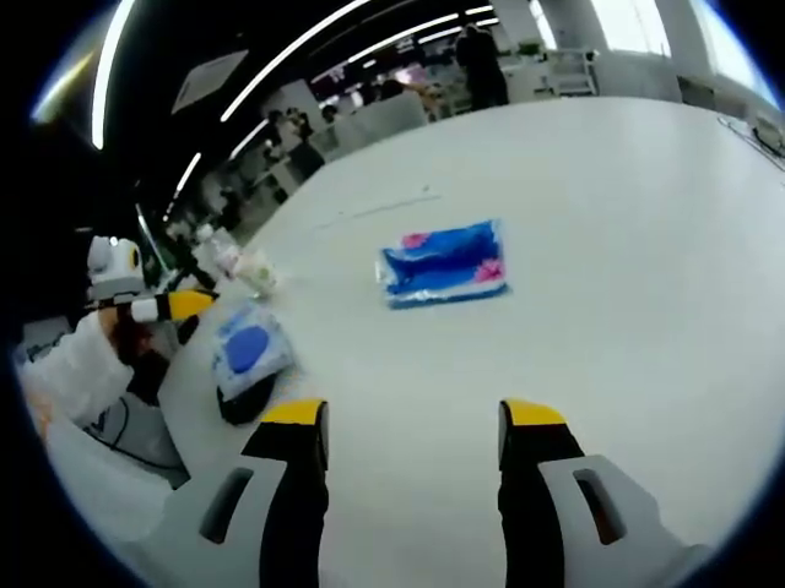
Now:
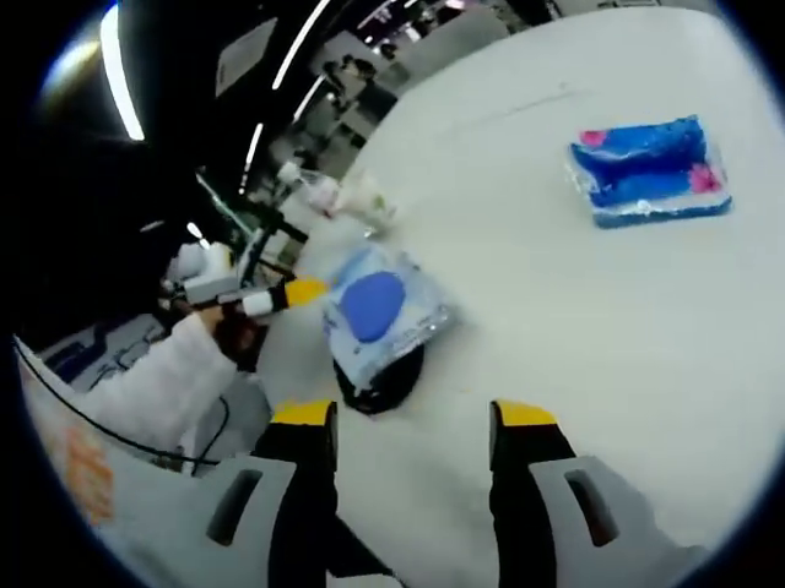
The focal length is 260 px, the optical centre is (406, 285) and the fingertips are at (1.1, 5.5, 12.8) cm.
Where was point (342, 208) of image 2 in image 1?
[239, 272]
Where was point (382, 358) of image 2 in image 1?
[244, 384]
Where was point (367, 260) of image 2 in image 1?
[249, 316]
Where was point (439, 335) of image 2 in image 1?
[281, 371]
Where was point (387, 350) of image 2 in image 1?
[248, 379]
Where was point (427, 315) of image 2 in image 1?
[274, 358]
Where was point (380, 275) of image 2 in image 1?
[255, 328]
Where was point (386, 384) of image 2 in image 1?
[244, 402]
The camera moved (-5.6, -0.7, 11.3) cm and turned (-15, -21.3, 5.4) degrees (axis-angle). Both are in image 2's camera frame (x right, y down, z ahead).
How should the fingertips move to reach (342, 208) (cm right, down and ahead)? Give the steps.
Same point in image 1: (239, 272)
Lens distortion: too large to triangulate
Depth ≈ 32.4 cm
Right of the camera ≈ -8.4 cm
Down from the camera ≈ -10.2 cm
From the fingertips = (right, down, depth) - fingertips = (-8.4, -10.2, 32.4) - (1.1, 5.5, 12.8) = (-9.5, -15.7, 19.6) cm
Between the fingers? no
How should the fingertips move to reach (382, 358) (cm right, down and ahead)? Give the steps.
Same point in image 1: (244, 384)
Lens distortion: too large to triangulate
Depth ≈ 19.4 cm
Right of the camera ≈ -1.9 cm
Down from the camera ≈ 5.6 cm
From the fingertips = (right, down, depth) - fingertips = (-1.9, 5.6, 19.4) - (1.1, 5.5, 12.8) = (-3.0, 0.1, 6.6) cm
Between the fingers? no
